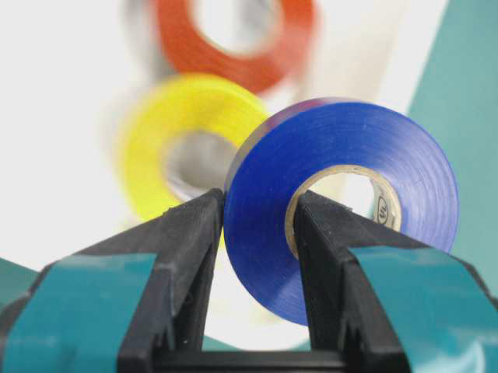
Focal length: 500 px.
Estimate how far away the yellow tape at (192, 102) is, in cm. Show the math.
Real size ≈ 6.5 cm
Edges: (125, 187), (233, 83)
Size in the image = √((233 − 125)² + (187 − 83)²) = 150 px
Depth = focal length × real size / size in the image = 500 × 6.5 / 150 = 21.7 cm
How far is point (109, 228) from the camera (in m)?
0.240
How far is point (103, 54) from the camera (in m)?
0.230
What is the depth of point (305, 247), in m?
0.123
